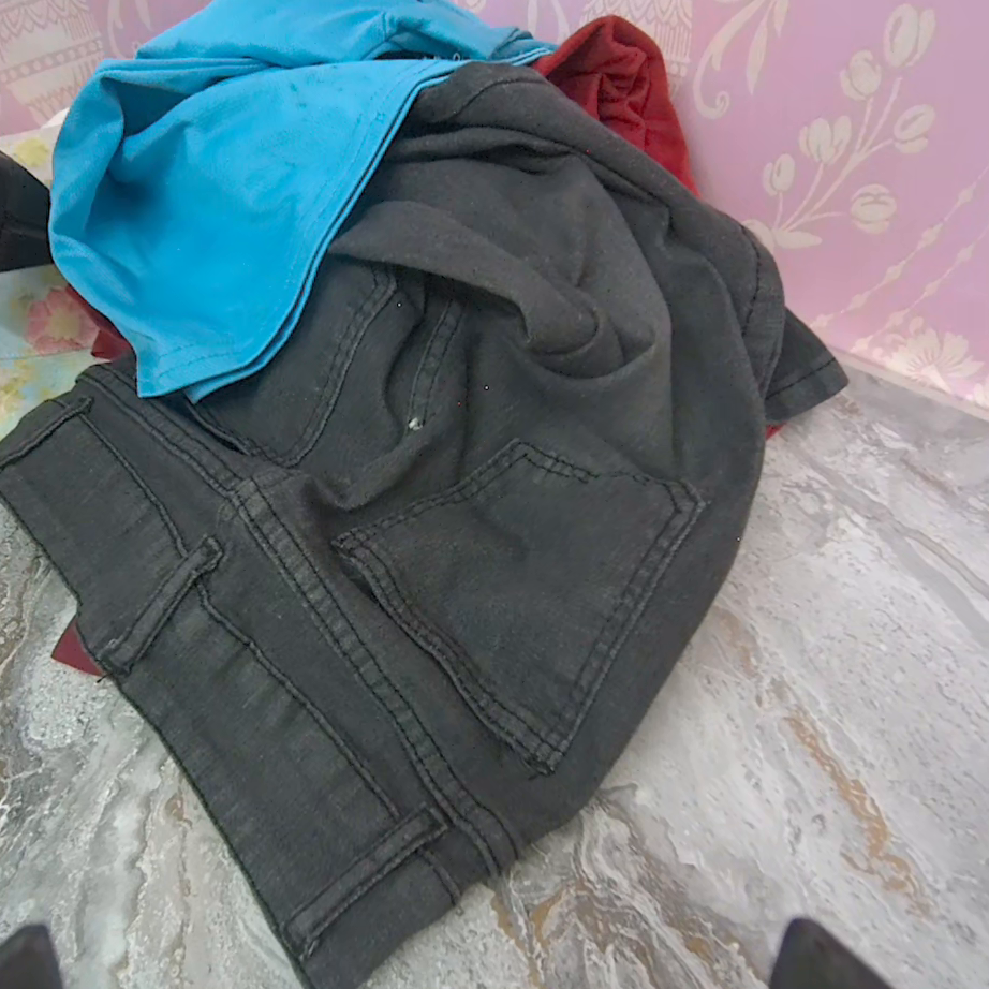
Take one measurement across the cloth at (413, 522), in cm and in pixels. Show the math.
Real size ≈ 30.9 cm
Edge pixels: (157, 730), (758, 243)
Size in pixels = √((758 - 157)² + (730 - 243)²) = 774 px
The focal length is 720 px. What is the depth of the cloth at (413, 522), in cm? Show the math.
Distance = focal length · real size / size in pixels = 720 · 30.9 / 774 = 28.7 cm
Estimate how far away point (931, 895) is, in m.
0.237
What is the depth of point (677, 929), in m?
0.236
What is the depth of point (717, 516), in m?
0.268
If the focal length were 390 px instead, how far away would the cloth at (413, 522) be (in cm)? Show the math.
Distance = focal length · real size / size in pixels = 390 · 30.9 / 774 = 15.6 cm
